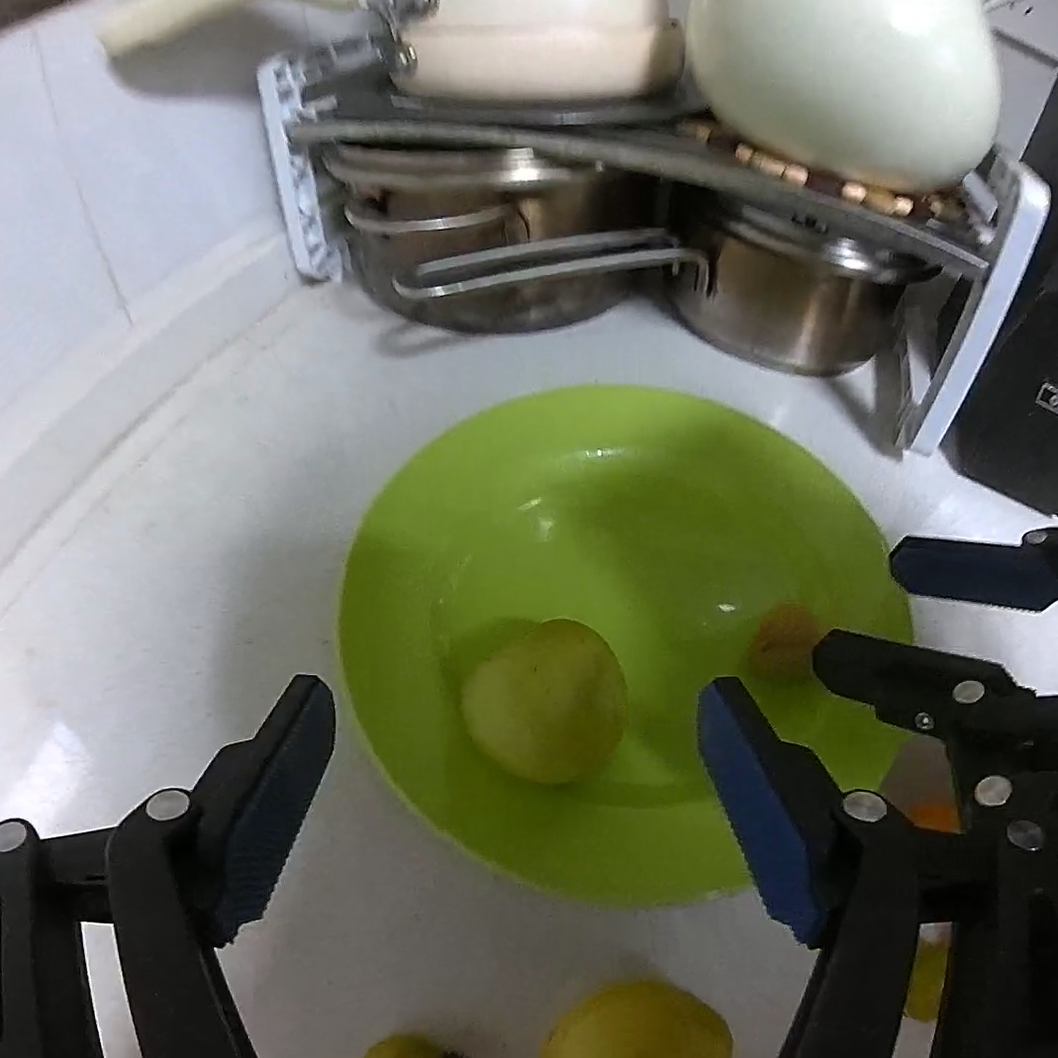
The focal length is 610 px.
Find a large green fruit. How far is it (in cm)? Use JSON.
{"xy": [547, 701], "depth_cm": 16.3}
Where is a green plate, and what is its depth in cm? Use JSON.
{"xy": [651, 518], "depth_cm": 25.7}
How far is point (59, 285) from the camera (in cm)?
23.9
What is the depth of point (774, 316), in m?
0.301
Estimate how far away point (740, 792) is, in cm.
9.0
